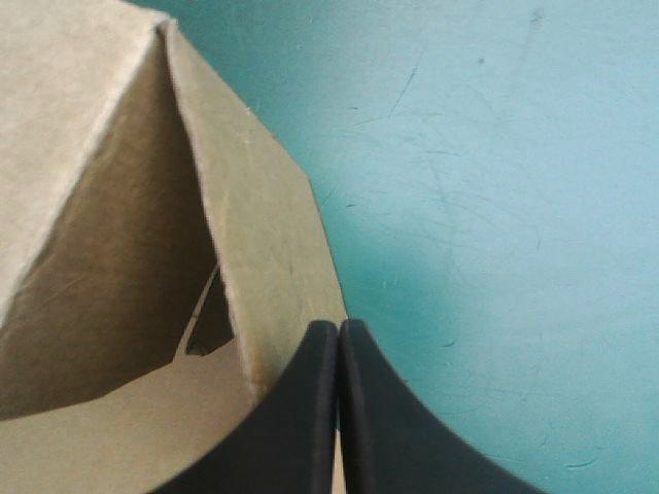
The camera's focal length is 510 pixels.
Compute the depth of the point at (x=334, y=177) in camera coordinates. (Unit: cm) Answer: About 28.8 centimetres from the camera.
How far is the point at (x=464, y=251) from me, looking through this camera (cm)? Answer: Somewhere near 27.7 centimetres.
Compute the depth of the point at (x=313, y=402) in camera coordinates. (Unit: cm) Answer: 8.3 centimetres from the camera.
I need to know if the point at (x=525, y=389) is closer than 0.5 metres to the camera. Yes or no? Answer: Yes.
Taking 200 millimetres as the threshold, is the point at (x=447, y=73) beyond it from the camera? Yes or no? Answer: Yes.
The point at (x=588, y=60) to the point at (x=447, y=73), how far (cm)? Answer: I get 7.4 centimetres.
